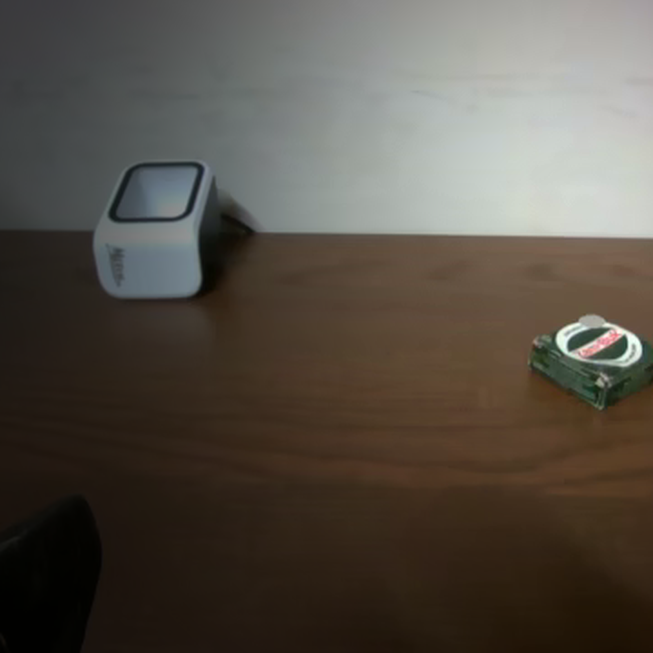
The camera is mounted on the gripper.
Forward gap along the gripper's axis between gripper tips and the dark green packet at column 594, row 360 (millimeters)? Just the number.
267
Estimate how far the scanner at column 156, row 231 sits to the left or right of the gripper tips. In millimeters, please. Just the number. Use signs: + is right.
-189
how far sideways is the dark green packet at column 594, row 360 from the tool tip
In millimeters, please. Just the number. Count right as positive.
+134
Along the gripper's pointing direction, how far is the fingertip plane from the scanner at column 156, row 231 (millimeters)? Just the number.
395
